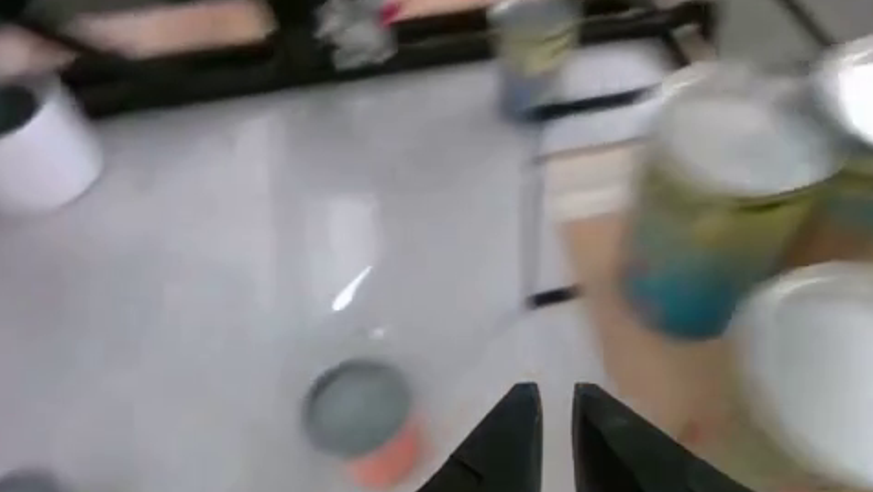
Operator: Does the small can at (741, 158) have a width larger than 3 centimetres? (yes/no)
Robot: Yes
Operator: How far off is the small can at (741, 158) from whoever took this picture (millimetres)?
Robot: 201 millimetres
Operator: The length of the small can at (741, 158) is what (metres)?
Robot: 0.109 metres
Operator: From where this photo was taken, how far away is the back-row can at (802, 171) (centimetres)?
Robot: 19.7 centimetres
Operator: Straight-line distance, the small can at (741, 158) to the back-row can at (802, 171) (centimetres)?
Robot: 2.0 centimetres
